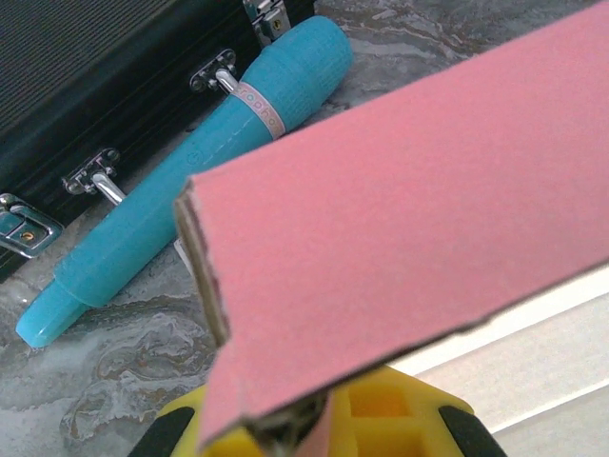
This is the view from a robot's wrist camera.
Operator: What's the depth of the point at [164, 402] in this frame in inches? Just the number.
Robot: 6.9
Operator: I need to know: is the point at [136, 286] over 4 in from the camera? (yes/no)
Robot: yes
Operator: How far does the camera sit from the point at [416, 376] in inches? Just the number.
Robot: 6.1
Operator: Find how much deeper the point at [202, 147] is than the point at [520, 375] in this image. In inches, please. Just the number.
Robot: 2.0
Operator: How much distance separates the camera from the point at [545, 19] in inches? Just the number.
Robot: 8.8
